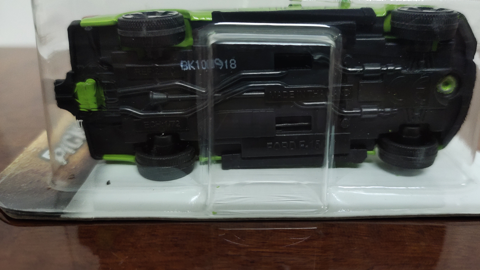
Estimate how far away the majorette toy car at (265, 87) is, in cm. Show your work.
Edge pixels: (54, 92), (474, 84)
True span: about 8.4 cm
Span in pixels = sqrt((474 - 54)^2 + (92 - 84)^2) = 420 px
Focal length: about 420 px
Distance from the camera = focal length * true span / span in pixels = 420 * 8.4 / 420 = 8.4 cm
